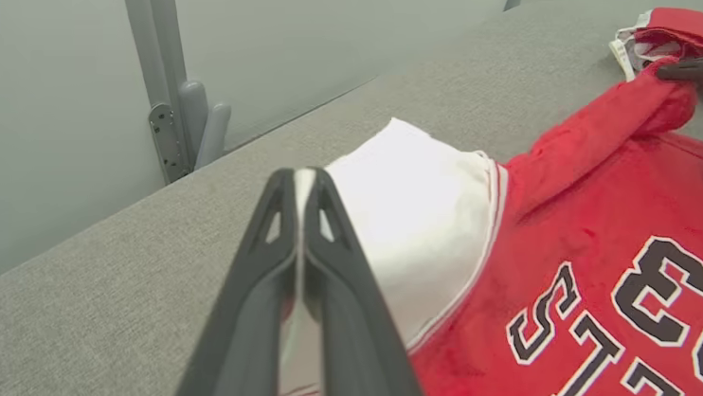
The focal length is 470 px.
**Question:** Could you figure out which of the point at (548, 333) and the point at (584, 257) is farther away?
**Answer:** The point at (584, 257).

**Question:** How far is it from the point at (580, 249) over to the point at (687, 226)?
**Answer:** 9.0 centimetres.

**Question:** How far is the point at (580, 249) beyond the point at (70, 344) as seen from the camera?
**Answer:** 7.1 centimetres.

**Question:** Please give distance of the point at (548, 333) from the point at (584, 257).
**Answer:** 7.0 centimetres.

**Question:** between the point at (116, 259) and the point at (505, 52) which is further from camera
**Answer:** The point at (505, 52).

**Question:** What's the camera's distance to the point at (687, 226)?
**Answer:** 34.8 centimetres.

